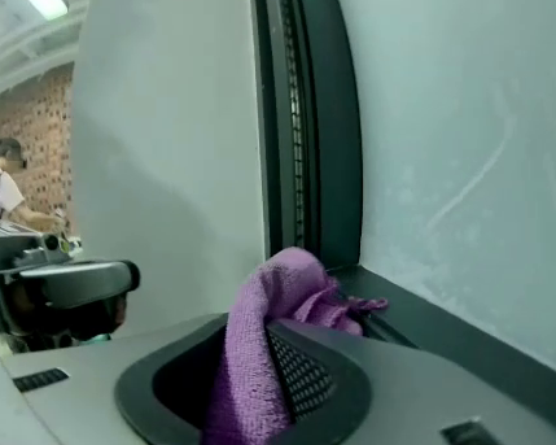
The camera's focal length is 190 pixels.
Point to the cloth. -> <258, 371>
